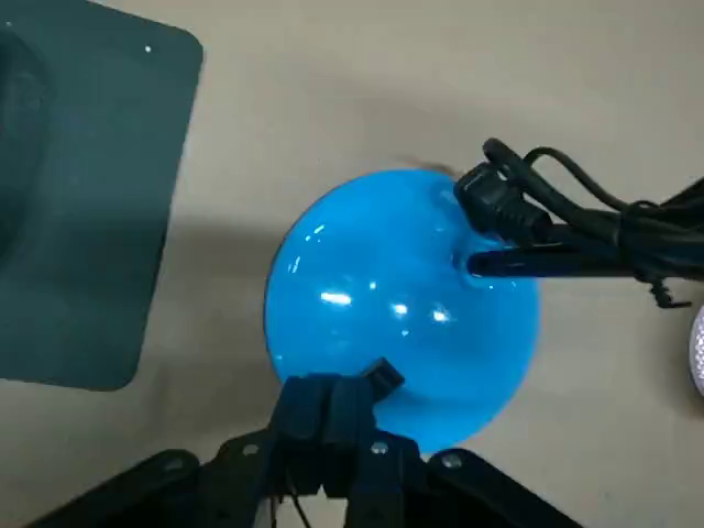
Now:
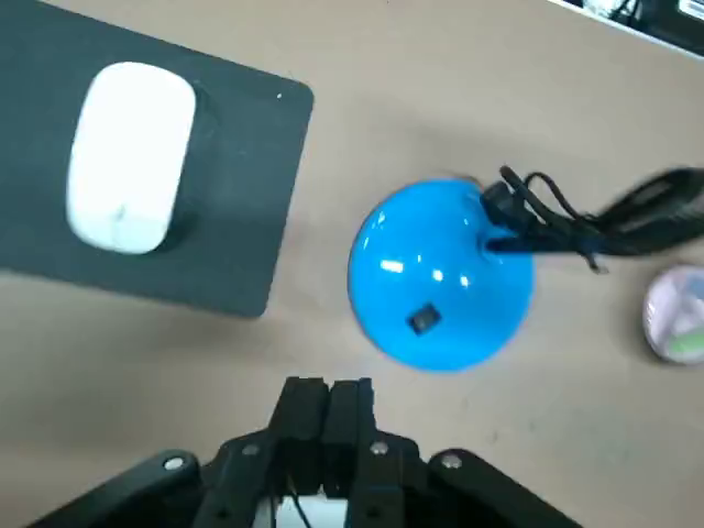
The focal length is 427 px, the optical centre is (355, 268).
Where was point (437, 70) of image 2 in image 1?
[390, 18]
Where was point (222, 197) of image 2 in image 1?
[58, 199]
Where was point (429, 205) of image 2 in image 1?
[382, 207]
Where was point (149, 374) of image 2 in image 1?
out of view
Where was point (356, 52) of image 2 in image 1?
out of view
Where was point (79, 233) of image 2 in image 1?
out of view
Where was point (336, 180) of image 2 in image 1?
[242, 173]
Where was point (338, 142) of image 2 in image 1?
[244, 117]
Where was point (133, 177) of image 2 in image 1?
out of view
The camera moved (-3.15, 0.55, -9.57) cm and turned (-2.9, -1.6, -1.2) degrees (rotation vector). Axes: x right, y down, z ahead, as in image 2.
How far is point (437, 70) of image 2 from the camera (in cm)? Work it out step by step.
In image 1: (390, 18)
Lens distortion: small
Without the rotation = (390, 18) rotated by (2.9, 1.6, 1.2) degrees = (409, -12)
Parallax in y = -12 - 70 = -82 px
Pixels from centre = -12 - 268 = -280 px
Depth = (focal length * move down - pixels from centre * move ahead) / parallax = (427 * 0.55 - (-280) * (-9.57)) / (-82) = (234.85 - 2679.6) / (-82) = -2444.75 / (-82) = 29.8 cm
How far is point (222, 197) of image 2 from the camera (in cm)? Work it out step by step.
In image 1: (58, 199)
Lens distortion: small
Without the rotation = (58, 199) rotated by (2.9, 1.6, 1.2) degrees = (74, 172)
Parallax in x = 74 - 222 = -148 px
Pixels from centre = 74 - 355 = -281 px
Depth = (focal length * move right - pixels from centre * move ahead) / parallax = (427 * (-3.15) - (-281) * (-9.57)) / (-148) = (-1345.05 - 2689.17) / (-148) = -4034.22 / (-148) = 27.3 cm
